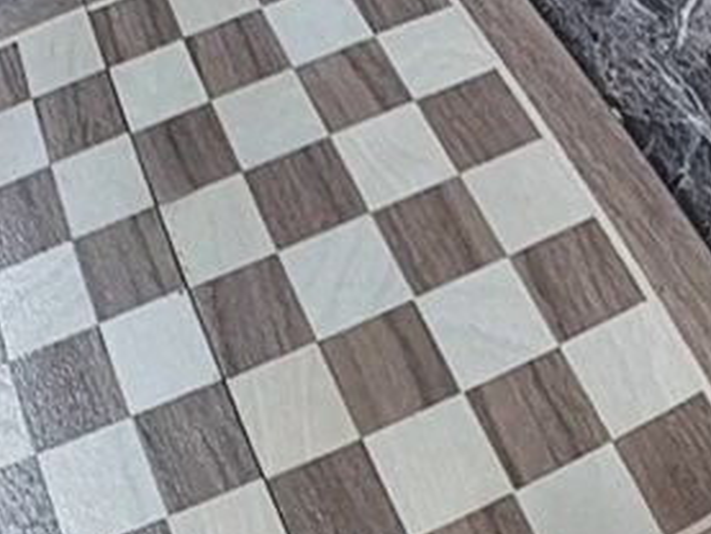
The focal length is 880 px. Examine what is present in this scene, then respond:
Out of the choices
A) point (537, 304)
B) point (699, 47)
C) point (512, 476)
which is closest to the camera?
point (512, 476)

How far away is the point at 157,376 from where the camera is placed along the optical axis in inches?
9.56

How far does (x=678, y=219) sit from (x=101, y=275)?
0.572 ft

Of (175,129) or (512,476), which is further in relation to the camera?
(175,129)

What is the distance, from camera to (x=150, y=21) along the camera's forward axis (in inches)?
11.82

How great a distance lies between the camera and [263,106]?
0.920 ft

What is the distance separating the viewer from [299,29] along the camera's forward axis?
29.3cm

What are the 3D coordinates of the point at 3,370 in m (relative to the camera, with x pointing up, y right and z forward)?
(-0.032, -0.103, 0.245)

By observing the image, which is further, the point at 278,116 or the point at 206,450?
the point at 278,116

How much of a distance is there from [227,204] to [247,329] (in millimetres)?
42

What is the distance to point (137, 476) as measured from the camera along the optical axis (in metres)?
0.230

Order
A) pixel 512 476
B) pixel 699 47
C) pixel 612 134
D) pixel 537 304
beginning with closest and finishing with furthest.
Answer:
1. pixel 512 476
2. pixel 537 304
3. pixel 612 134
4. pixel 699 47

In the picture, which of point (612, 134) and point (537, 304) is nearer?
point (537, 304)

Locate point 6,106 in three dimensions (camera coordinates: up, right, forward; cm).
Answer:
(5.5, -12.2, 28.8)

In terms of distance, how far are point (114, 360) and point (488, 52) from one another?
0.155 m

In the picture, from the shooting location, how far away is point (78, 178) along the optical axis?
273mm

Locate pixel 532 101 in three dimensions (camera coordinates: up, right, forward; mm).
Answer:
(52, 57, 274)

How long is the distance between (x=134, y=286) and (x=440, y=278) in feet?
0.294

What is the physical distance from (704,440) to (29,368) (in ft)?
0.629

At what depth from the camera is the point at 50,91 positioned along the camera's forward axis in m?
0.290

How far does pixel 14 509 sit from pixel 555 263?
0.169m

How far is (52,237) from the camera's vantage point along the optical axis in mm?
264

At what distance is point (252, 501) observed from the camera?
0.743 ft
